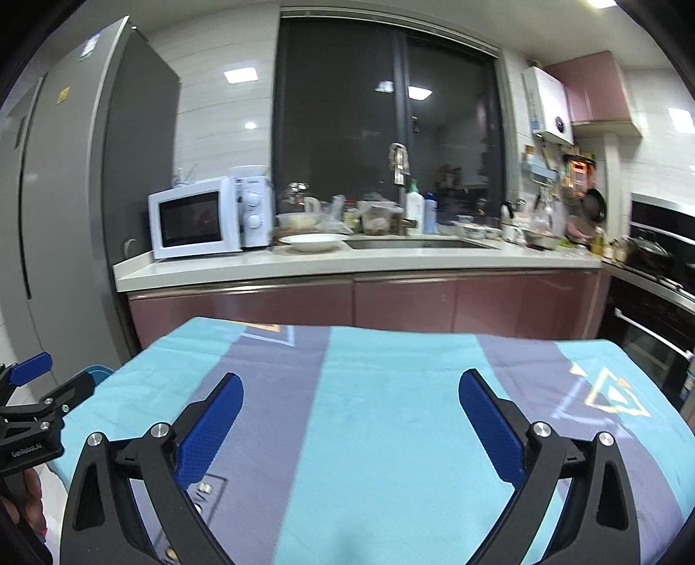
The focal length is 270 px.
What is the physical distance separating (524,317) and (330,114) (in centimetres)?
136.9

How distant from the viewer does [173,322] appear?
0.69 metres

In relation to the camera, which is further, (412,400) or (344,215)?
(344,215)

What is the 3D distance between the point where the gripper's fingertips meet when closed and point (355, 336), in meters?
0.34

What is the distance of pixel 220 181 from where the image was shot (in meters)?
0.72

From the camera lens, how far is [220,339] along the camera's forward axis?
458 millimetres

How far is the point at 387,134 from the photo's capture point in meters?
1.26

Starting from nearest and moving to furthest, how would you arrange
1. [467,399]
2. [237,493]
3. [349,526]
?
[467,399] → [349,526] → [237,493]

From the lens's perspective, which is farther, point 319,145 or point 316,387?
point 319,145

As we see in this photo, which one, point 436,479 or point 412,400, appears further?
point 412,400

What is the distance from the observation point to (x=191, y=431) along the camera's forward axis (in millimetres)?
66

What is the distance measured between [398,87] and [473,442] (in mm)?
1683

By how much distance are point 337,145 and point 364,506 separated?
1456 millimetres

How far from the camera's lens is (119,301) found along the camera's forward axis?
24.88 inches

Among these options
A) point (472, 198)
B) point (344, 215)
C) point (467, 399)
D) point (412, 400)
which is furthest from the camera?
point (472, 198)

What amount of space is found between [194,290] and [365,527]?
72.1cm

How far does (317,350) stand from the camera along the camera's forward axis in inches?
16.80

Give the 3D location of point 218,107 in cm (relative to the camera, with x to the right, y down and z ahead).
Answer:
(-64.4, -95.9, 94.4)

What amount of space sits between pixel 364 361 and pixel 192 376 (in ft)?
0.88

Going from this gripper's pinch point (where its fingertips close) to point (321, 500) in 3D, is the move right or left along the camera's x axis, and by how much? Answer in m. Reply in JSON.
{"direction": "left", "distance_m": 0.025}

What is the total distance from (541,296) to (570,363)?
76.7 cm

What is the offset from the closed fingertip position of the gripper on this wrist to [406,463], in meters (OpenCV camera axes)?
(0.055, 0.123, 0.094)

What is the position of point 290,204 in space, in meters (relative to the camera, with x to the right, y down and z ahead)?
(-0.264, -0.439, 1.142)

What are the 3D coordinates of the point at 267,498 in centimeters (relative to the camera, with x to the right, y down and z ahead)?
(-7.3, 17.6, 18.3)

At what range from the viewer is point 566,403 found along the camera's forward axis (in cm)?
25.6

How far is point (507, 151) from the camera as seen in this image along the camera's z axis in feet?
4.51

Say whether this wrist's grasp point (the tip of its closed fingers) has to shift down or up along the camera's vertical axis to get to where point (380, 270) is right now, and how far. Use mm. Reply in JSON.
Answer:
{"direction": "up", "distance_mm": 126}
